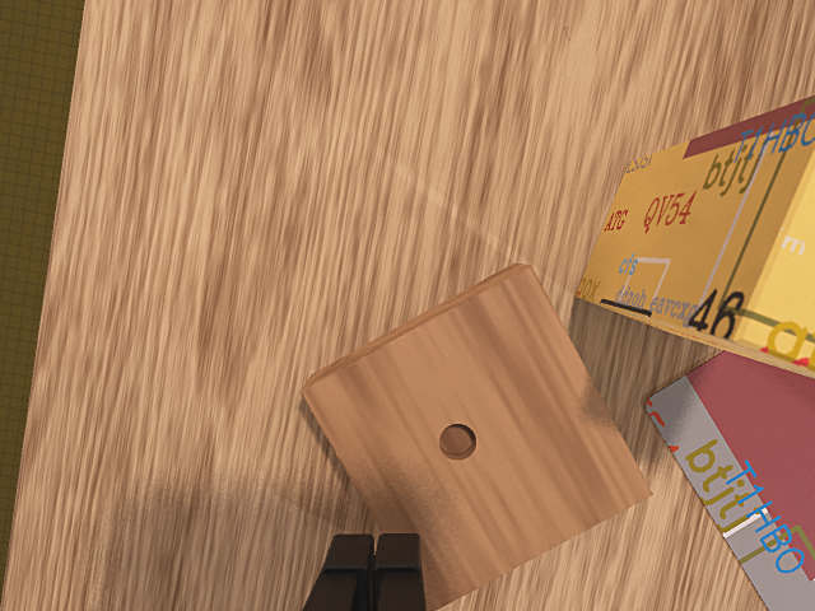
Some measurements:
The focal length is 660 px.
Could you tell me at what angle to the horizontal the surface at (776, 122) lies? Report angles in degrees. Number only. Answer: 90
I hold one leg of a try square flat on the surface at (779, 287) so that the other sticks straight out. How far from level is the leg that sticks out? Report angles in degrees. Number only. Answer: 90
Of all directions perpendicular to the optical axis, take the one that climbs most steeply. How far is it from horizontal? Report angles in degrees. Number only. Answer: 5
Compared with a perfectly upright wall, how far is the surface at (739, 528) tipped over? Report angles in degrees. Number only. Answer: 90
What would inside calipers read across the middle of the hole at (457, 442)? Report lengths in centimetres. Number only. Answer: 1.0
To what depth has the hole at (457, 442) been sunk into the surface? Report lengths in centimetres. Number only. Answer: 0.6
